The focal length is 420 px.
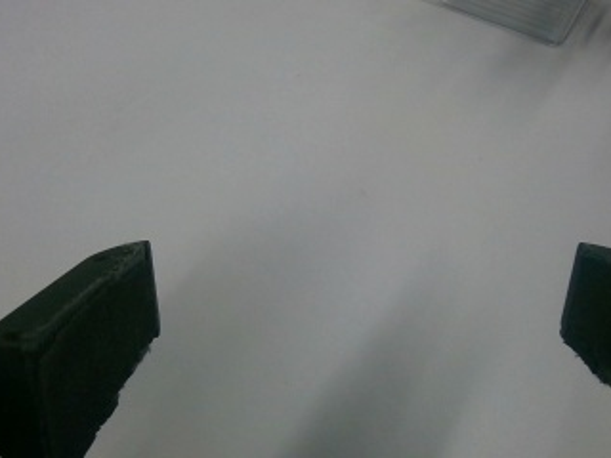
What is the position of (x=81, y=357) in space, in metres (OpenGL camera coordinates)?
(-0.034, -0.020, -0.064)

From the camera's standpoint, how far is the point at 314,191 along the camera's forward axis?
0.732 ft

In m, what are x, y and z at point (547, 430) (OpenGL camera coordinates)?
(0.095, -0.079, -0.158)

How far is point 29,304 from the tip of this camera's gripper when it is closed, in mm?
74

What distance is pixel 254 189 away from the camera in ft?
0.736

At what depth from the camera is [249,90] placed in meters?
0.268

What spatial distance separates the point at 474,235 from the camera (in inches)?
8.19

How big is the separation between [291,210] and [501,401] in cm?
12.9

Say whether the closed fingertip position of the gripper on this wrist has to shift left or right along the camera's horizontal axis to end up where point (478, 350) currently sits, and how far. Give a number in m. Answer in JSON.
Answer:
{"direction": "right", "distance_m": 0.061}

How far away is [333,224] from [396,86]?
119 mm

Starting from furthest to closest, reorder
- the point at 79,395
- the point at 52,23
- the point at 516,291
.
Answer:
the point at 52,23 → the point at 516,291 → the point at 79,395

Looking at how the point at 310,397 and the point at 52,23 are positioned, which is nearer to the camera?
the point at 310,397

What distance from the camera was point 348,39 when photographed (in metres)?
0.301

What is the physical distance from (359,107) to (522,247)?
0.416 ft

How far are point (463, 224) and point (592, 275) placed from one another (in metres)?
0.135

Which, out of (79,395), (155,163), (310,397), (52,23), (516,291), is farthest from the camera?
(52,23)

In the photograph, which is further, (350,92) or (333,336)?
(350,92)

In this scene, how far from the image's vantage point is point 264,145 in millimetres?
242

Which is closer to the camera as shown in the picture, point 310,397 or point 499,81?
point 310,397

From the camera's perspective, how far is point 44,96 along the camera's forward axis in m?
0.265

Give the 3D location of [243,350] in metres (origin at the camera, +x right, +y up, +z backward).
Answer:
(-0.026, -0.051, -0.177)

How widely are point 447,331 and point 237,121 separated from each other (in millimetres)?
168

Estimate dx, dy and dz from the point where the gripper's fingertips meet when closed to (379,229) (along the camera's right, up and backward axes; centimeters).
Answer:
(2.3, 0.7, -9.7)

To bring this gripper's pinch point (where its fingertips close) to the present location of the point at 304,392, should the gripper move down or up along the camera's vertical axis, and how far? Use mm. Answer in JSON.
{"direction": "down", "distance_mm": 58}

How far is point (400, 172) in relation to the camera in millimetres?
231

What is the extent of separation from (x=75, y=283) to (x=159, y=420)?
0.370ft

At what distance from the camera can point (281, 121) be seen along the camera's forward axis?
0.253 m
